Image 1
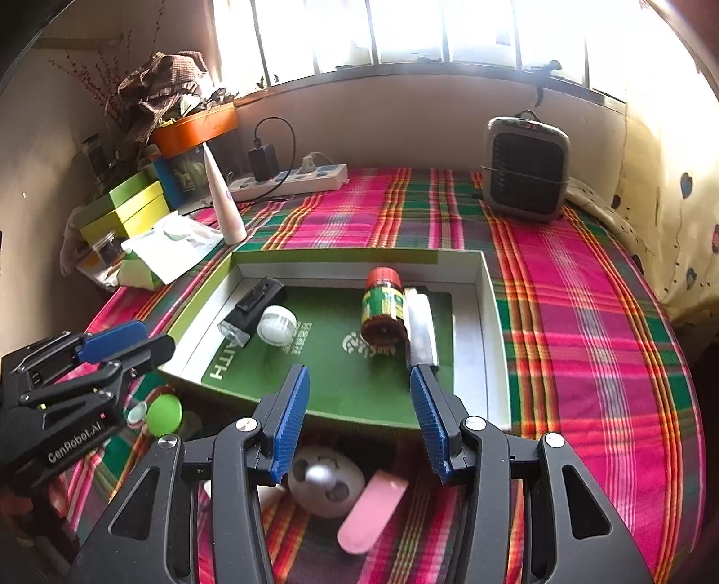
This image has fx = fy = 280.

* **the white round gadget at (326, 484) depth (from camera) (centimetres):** 11.6
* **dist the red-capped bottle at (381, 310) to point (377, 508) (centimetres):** 12.0
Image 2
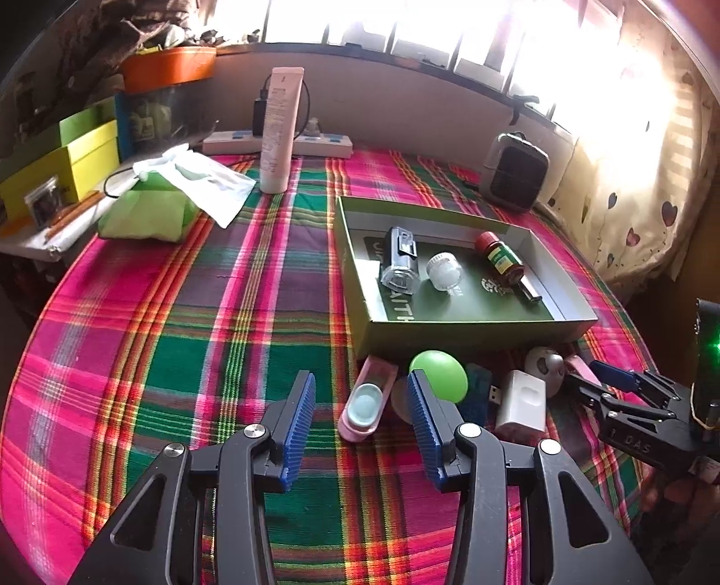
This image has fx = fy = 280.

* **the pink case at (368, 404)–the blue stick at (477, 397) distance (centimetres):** 7.0
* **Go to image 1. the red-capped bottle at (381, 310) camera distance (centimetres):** 18.1
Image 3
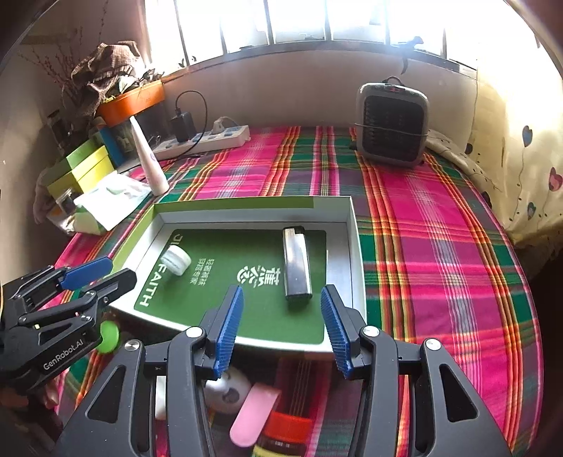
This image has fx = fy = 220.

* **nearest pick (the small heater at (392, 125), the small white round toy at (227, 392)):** small white round toy
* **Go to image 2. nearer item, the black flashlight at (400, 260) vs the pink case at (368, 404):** pink case
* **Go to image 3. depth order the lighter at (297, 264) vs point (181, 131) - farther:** point (181, 131)
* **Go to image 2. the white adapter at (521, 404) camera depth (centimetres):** 14.1
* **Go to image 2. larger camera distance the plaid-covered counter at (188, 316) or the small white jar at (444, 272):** small white jar
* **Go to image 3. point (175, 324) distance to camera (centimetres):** 16.7
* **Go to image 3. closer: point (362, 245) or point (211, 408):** point (211, 408)
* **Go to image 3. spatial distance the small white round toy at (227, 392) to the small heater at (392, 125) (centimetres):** 37.0
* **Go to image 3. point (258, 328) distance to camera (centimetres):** 16.1
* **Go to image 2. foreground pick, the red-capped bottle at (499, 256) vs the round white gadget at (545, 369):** round white gadget
